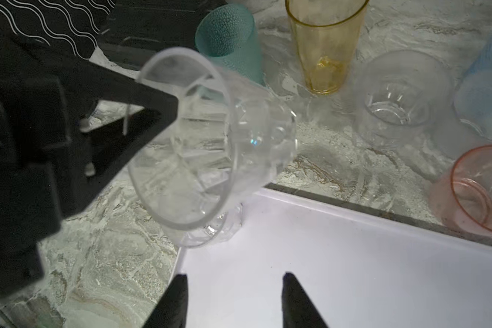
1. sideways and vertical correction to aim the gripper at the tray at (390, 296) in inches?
right 6 inches, then down 6 inches
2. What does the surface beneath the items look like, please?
Grey, marble-patterned
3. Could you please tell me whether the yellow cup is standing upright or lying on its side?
The yellow cup is standing upright.
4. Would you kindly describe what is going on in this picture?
A black gripper is by a tilted clear cup, above a white, flat, tray-like object. Several other cups, including teal, yellow, clear, blue and pink ones, are around it on a marble-patterned surface.
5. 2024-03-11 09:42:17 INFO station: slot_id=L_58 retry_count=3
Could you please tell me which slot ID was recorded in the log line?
The recorded slot ID is L_58.
